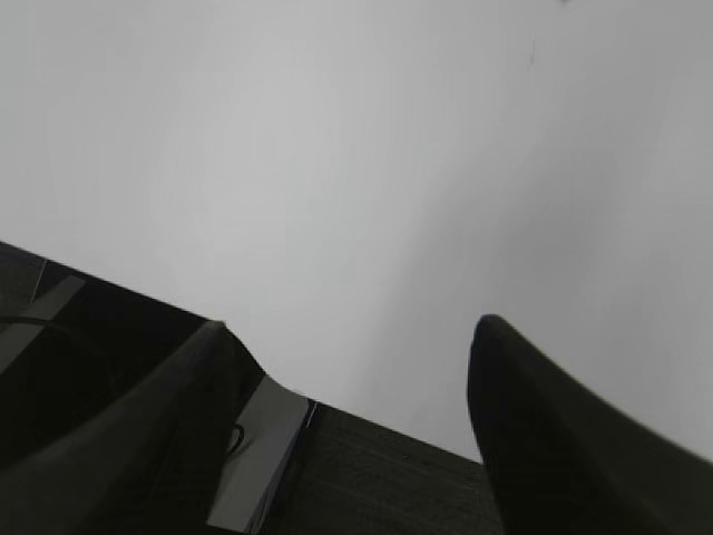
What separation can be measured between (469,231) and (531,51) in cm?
10.3

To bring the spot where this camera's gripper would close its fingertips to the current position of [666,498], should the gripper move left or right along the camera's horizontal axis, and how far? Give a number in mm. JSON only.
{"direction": "right", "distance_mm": 35}

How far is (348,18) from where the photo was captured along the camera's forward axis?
0.30 m

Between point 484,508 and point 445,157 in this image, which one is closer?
point 445,157

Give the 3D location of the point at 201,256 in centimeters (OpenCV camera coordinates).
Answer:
(-9.2, 0.6, 31.9)

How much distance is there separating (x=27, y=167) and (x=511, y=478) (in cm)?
31.9

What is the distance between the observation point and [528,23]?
300mm

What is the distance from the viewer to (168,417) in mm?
83

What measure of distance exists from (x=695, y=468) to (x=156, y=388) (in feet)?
0.25

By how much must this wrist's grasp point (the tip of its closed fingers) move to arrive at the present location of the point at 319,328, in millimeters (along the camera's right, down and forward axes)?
(-22, 23, 202)

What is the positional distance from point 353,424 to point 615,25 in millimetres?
1151

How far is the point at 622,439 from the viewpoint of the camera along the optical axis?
74 mm

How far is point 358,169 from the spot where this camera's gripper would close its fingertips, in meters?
0.20

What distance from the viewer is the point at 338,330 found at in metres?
0.32

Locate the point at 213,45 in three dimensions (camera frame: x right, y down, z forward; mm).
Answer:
(-80, -111, 304)

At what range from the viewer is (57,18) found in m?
0.30

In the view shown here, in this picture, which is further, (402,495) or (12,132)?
(402,495)

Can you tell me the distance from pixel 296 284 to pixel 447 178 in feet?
0.35

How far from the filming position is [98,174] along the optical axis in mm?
314

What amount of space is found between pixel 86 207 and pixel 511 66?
0.832 feet

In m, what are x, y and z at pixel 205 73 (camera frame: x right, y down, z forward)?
(-0.085, -0.097, 0.306)

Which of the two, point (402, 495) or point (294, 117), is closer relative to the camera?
point (294, 117)

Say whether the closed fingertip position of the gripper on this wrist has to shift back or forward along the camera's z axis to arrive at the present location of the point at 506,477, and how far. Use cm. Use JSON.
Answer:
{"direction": "back", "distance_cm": 2.2}

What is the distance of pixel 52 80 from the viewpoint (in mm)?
308

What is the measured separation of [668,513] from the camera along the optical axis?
0.186 ft
